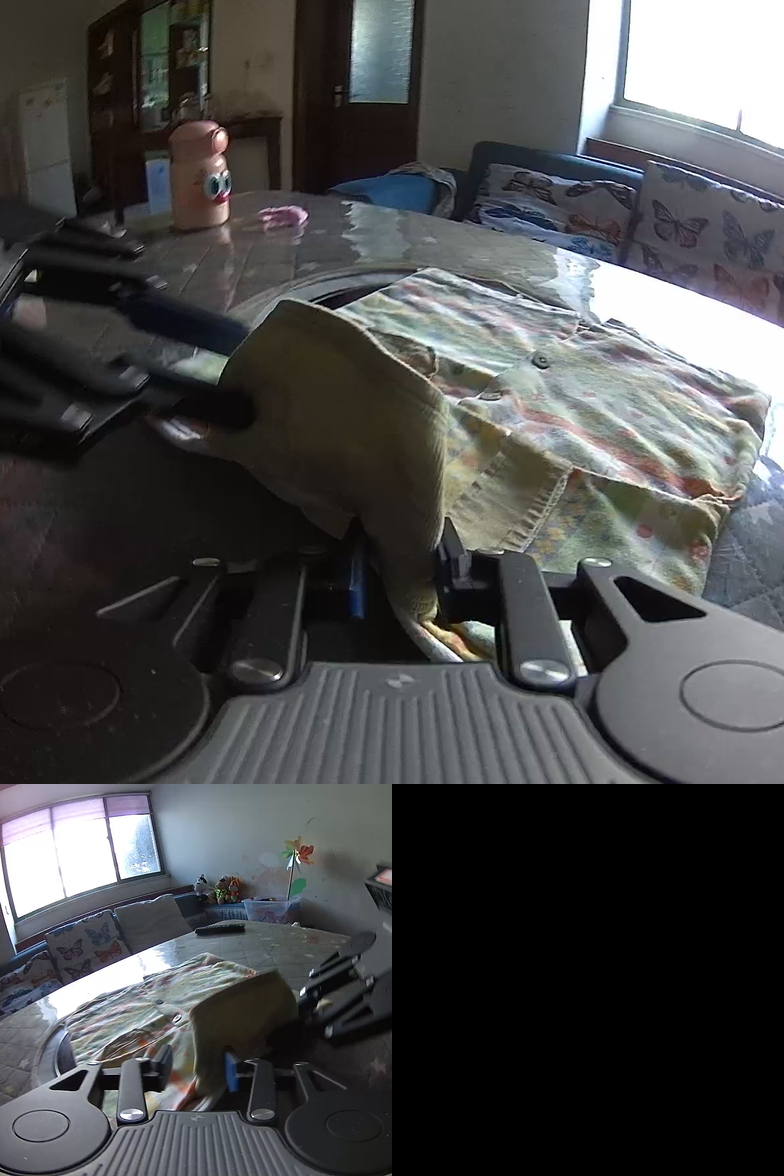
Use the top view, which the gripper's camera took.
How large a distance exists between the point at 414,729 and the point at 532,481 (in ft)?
0.588

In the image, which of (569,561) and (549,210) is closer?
(569,561)

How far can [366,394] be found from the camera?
0.126 meters

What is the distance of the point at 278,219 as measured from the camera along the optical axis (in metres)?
0.633

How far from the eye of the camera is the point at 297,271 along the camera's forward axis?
0.469 m

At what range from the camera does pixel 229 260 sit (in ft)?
1.648

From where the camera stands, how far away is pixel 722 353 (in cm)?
37.8

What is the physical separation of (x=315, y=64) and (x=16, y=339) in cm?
297.6

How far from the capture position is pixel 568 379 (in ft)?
1.044

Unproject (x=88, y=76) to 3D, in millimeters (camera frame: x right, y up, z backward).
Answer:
(-3059, 3211, -3423)

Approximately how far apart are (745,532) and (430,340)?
25.0 cm

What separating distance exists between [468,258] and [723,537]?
40.7cm

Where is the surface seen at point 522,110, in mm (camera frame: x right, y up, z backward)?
(554, 1224, -1803)

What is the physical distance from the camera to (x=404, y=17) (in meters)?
2.124

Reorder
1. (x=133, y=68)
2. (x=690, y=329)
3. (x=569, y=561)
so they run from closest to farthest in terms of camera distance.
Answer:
(x=569, y=561) < (x=690, y=329) < (x=133, y=68)

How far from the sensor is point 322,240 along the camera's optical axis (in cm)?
56.6

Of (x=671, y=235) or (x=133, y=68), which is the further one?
(x=133, y=68)

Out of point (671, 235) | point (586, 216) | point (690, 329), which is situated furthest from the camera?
point (586, 216)

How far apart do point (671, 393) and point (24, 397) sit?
0.357 metres

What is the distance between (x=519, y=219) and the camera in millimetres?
1641

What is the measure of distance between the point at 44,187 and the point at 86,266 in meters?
4.770

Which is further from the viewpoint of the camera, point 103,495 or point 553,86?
point 553,86

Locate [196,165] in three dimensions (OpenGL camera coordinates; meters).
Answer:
(-0.263, 0.306, -0.569)
